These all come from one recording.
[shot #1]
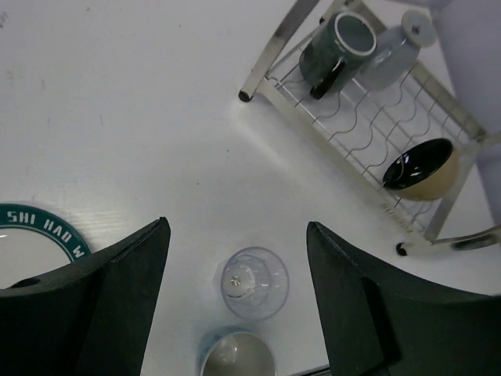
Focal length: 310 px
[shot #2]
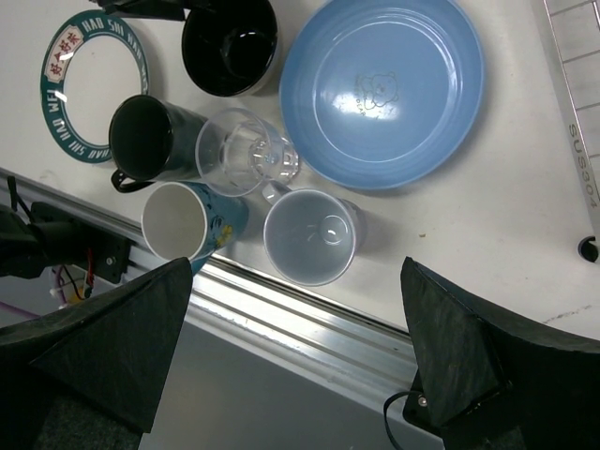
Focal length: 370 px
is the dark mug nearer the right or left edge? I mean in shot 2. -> Left
